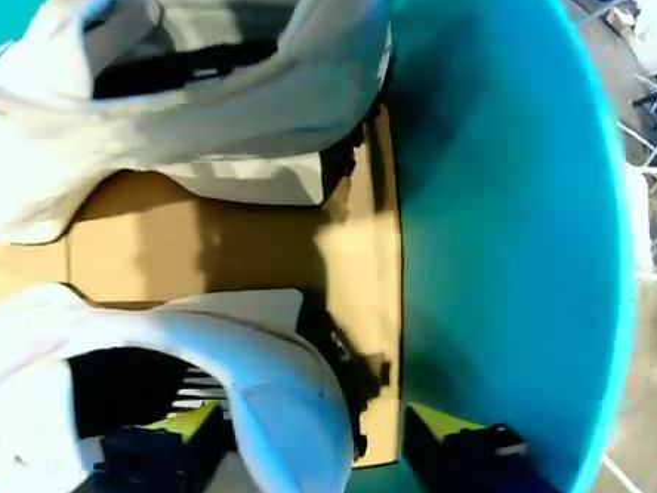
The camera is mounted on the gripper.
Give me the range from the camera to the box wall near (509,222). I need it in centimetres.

9 centimetres

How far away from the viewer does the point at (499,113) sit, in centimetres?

9 centimetres

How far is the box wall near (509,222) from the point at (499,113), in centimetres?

4 centimetres

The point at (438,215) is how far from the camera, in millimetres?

138 millimetres

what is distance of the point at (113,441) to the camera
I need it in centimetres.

5 centimetres

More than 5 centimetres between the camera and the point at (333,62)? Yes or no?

yes

